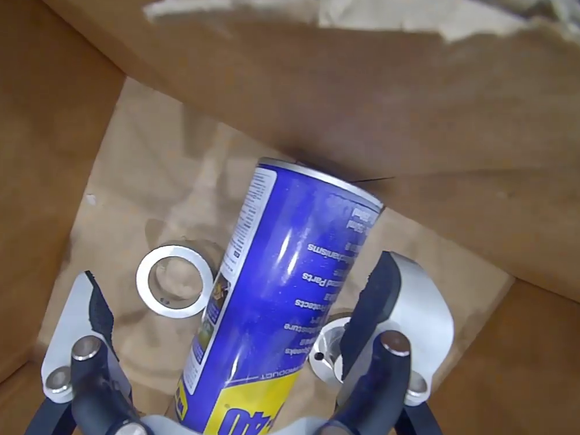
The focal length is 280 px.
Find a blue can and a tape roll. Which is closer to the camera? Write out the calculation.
Blue can: at (302, 228), depth ≈ 12.6 cm
Tape roll: at (163, 306), depth ≈ 18.9 cm
Depths: 12.6 < 18.9
Closer: blue can
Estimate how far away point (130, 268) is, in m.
0.192
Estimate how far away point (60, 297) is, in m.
0.199
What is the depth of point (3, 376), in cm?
18.1
